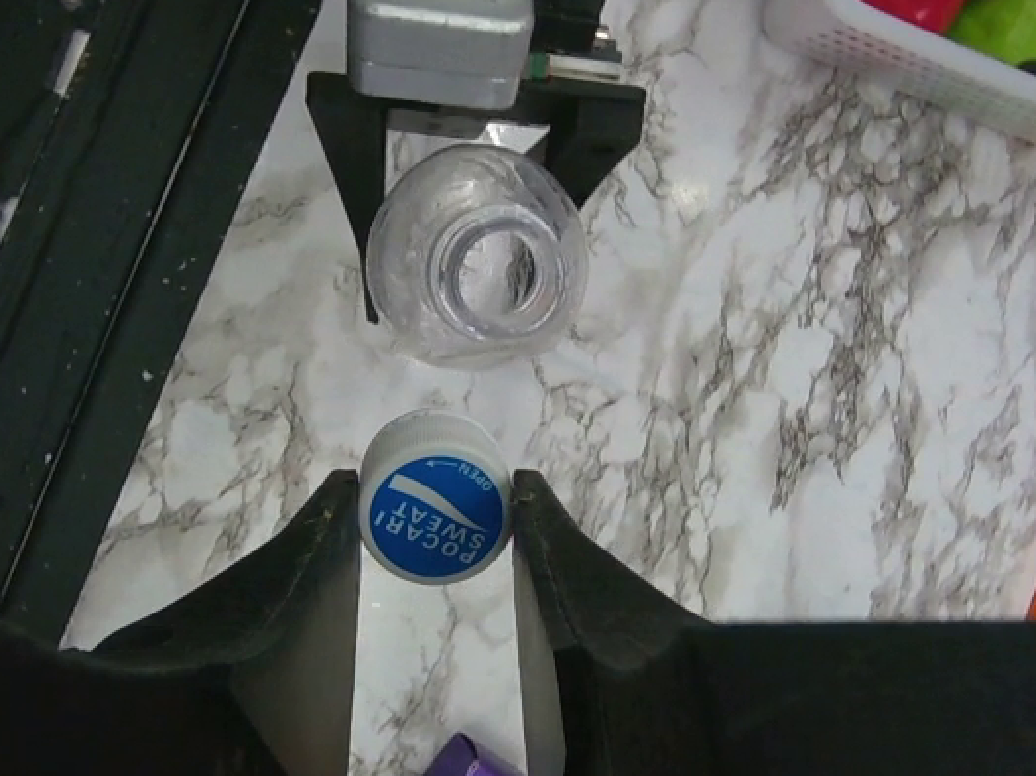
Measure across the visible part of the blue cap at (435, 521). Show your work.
Actual span ≈ 3.1 cm
Opposite edges: (435, 412), (435, 583)
Span in pixels = 583 − 412 = 171 px
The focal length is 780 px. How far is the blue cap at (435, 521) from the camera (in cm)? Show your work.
Depth = focal length × actual span ÷ span in pixels = 780 × 3.1 ÷ 171 = 14.1 cm
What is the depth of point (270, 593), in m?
0.088
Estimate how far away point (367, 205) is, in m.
0.273
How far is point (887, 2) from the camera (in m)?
0.427
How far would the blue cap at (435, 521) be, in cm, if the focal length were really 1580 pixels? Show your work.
Depth = focal length × actual span ÷ span in pixels = 1580 × 3.1 ÷ 171 = 28.6 cm
